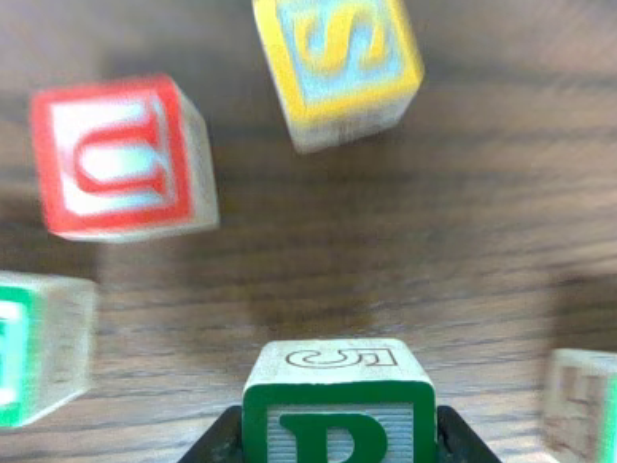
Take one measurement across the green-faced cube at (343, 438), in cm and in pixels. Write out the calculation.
Physical size ~ 2.9 cm
Opposite edges: (244, 440), (434, 438)
Size in pixels = sqrt((434 - 244)**2 + (440 - 438)**2) = 190 px
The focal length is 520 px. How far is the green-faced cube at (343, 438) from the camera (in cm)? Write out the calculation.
Distance = focal length * physical size / size in pixels = 520 * 2.9 / 190 = 7.9 cm
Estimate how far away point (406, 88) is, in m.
0.109
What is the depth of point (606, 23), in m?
0.141
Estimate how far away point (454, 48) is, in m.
0.140
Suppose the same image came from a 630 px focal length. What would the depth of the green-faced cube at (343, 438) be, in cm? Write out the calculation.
Distance = focal length * physical size / size in pixels = 630 * 2.9 / 190 = 9.6 cm
